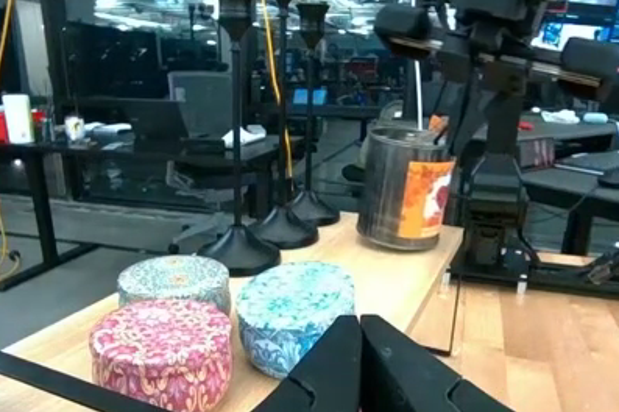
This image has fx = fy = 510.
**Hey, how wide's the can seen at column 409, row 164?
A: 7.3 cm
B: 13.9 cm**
A: 7.3 cm

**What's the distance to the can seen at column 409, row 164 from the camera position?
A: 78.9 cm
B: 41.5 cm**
B: 41.5 cm

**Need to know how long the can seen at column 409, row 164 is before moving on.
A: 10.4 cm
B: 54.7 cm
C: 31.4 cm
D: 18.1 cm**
A: 10.4 cm

